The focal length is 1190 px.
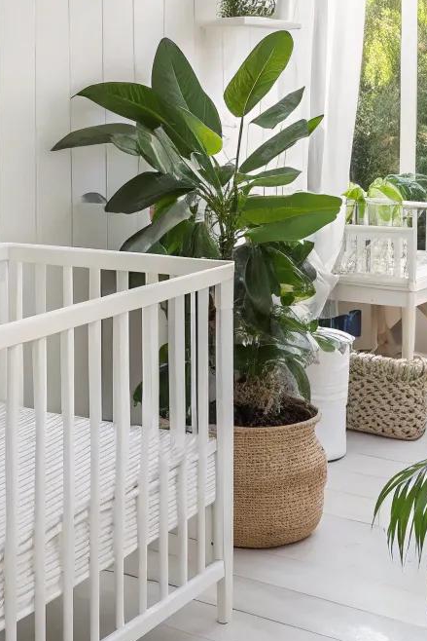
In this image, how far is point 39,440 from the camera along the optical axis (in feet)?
7.29

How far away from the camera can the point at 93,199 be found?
3.40 m

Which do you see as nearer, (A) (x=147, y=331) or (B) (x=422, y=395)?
(A) (x=147, y=331)

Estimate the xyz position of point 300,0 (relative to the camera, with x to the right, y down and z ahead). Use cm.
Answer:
(32, -118, 432)

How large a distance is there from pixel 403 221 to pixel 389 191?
141mm

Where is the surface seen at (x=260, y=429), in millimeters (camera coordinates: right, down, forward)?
(129, 295, 3332)

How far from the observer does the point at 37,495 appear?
2268 millimetres

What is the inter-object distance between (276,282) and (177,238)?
0.30 metres

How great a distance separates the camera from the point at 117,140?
3.19m

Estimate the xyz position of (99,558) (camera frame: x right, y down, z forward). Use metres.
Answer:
(-0.23, 0.49, 2.52)

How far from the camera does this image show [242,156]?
4212 mm

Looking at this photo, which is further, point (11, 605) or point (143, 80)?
point (143, 80)

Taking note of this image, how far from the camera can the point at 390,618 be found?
3.00 m

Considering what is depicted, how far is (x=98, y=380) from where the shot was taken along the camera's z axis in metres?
2.58

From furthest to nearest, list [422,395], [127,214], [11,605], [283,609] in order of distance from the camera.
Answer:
[422,395], [127,214], [283,609], [11,605]

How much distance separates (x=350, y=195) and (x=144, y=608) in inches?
89.5

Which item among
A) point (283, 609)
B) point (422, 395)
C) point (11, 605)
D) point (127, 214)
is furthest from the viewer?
point (422, 395)

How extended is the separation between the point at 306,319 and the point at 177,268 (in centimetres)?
90

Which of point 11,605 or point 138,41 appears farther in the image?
point 138,41

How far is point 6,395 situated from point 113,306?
0.31 meters

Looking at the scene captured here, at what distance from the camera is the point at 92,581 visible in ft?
7.91

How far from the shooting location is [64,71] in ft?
11.0

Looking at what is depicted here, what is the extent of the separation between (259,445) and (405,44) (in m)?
2.22
